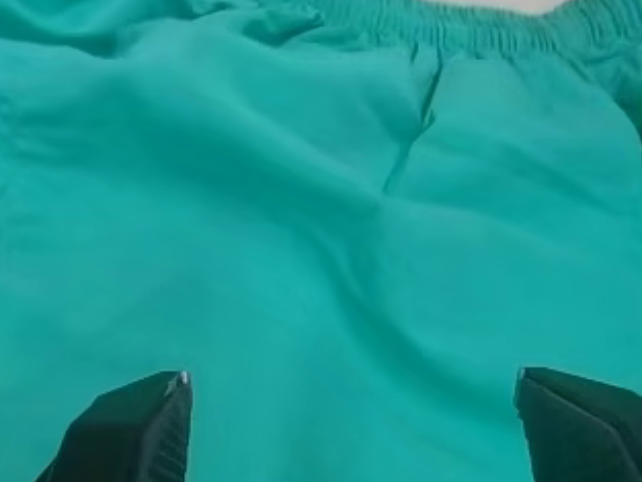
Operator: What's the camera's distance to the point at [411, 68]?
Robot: It's about 268 millimeters away.
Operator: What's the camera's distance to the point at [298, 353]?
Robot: It's about 192 millimeters away.
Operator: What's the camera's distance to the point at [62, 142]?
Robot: It's about 216 millimeters away.
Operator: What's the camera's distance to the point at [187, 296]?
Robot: It's about 190 millimeters away.
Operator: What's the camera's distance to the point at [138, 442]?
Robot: It's about 77 millimeters away.
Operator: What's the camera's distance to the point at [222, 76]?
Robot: It's about 234 millimeters away.
